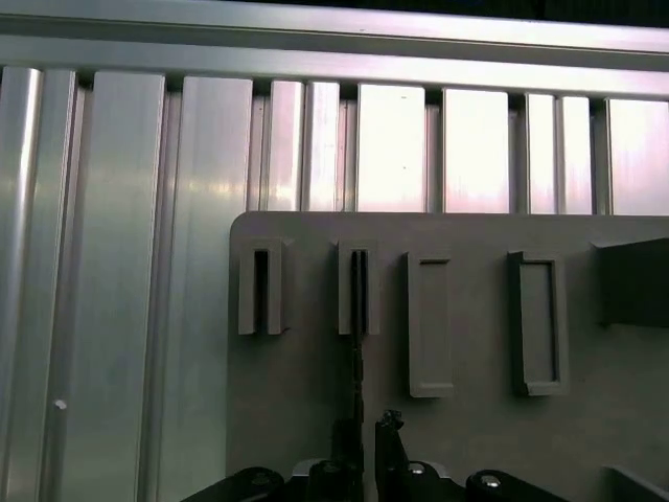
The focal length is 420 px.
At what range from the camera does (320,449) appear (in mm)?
171

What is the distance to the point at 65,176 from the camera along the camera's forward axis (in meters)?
0.179

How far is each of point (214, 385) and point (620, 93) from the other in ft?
0.757

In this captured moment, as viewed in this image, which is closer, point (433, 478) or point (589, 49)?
point (433, 478)

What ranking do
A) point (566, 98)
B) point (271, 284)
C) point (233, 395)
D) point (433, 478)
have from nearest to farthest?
1. point (433, 478)
2. point (271, 284)
3. point (233, 395)
4. point (566, 98)

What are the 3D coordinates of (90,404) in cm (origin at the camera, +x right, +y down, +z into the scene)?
(-10.2, 6.2, 17.3)

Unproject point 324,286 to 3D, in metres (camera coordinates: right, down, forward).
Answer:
(-0.004, 0.012, 0.176)

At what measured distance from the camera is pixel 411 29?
0.627 feet

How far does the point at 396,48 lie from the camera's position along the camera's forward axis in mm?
191

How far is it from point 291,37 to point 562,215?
0.147 meters

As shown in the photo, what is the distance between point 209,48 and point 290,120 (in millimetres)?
49

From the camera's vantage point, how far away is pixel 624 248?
16.8 cm

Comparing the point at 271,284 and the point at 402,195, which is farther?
the point at 402,195

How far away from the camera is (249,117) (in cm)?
18.6

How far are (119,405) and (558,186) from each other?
219 millimetres

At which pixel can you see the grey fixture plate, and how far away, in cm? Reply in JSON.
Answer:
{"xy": [294, 419], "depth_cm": 17.2}

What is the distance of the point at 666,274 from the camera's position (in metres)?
0.148

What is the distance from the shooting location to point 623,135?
195 millimetres
